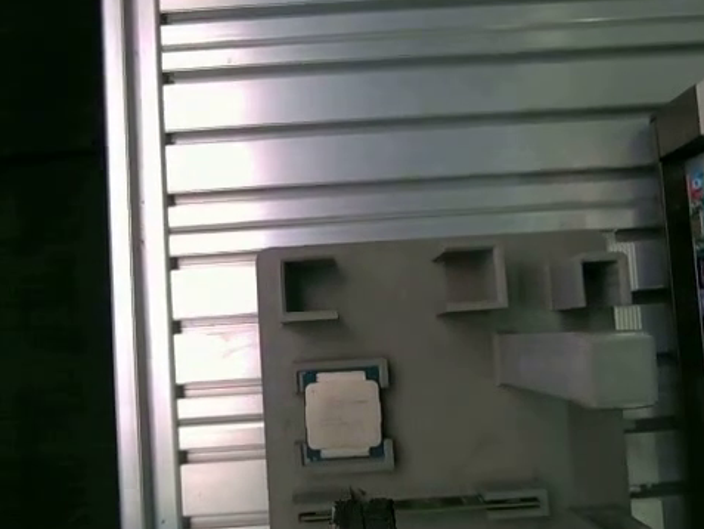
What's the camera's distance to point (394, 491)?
Roughly 34.5 centimeters
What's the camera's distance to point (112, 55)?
Roughly 37.3 centimeters
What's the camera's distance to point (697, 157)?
Roughly 35.3 centimeters
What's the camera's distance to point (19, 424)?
Roughly 114.9 centimeters
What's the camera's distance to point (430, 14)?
Roughly 38.8 centimeters
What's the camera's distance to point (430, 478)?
Roughly 34.7 centimeters
